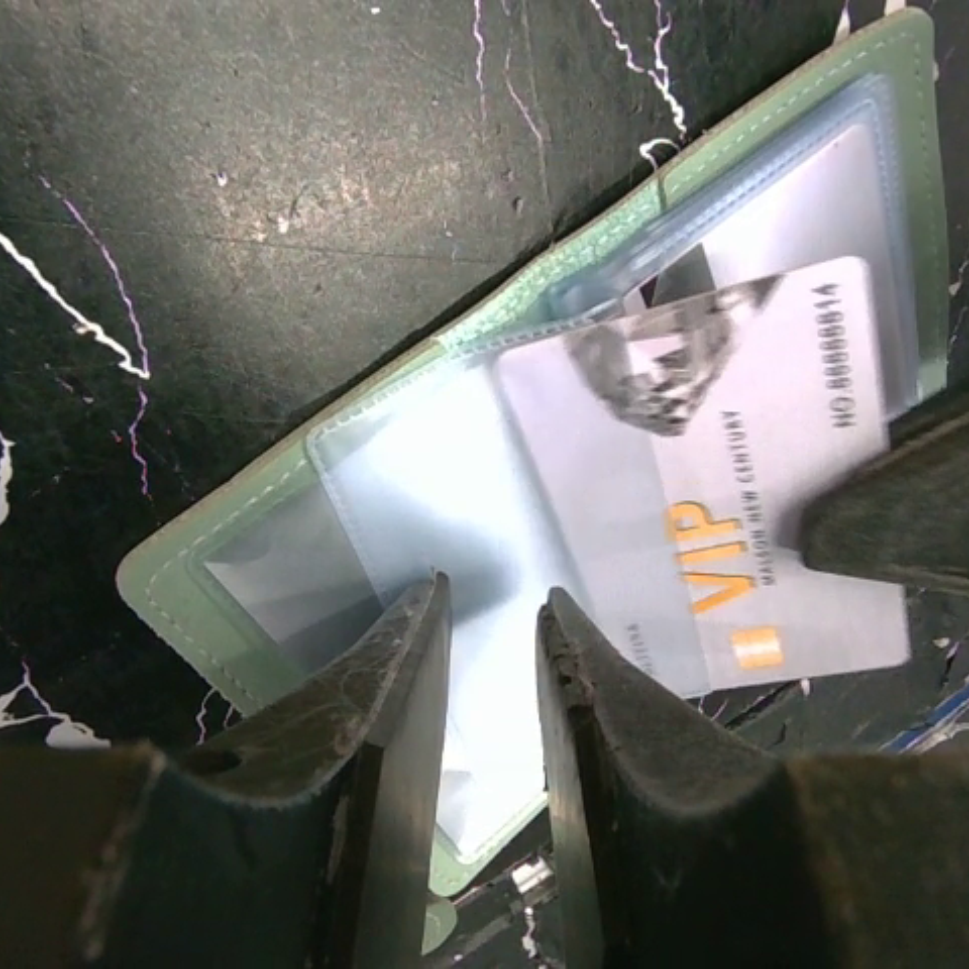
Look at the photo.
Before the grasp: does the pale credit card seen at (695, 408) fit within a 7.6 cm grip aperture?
Yes
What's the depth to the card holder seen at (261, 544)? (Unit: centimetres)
About 13.0 cm
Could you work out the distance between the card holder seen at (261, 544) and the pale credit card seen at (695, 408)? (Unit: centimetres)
About 6.9 cm
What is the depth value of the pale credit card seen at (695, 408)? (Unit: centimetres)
About 13.5 cm
